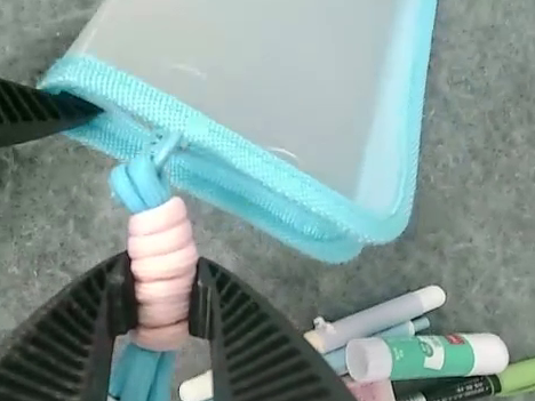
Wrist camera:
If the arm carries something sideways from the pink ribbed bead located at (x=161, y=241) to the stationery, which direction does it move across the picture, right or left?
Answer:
right
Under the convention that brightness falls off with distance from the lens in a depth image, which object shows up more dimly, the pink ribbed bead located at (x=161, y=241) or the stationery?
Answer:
the stationery
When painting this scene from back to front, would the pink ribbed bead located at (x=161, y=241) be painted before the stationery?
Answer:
no
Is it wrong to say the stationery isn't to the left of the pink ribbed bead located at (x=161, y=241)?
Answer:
no
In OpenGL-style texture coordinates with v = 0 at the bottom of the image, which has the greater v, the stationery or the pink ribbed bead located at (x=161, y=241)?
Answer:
the pink ribbed bead
